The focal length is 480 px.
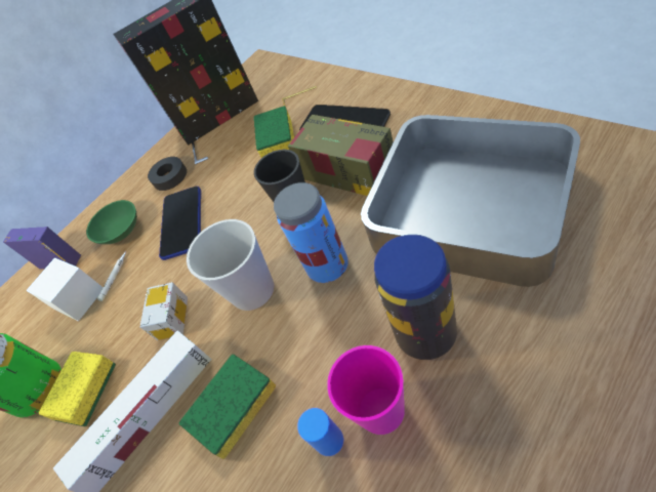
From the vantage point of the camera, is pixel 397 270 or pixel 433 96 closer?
pixel 397 270

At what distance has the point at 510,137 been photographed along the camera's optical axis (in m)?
0.651

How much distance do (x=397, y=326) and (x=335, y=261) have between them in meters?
0.147

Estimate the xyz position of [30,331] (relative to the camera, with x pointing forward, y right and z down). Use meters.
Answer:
(0.733, -0.459, 0.132)

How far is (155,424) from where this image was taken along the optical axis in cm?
58.1

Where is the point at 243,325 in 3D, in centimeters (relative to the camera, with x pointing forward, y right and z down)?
(63.4, -11.3, 10.6)

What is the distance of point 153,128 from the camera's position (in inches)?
46.85

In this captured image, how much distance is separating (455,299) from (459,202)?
15.1 cm

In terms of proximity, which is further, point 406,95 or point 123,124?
point 123,124

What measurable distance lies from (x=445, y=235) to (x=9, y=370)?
571 millimetres

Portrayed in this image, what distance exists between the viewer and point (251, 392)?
21.46 inches

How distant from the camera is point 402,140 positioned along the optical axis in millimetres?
681

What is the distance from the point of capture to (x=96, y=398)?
0.622 meters

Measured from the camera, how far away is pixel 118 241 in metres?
0.781

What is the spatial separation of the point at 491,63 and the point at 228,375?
7.109 ft

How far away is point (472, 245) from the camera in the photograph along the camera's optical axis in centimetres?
53.9

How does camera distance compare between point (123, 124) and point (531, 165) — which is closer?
point (531, 165)
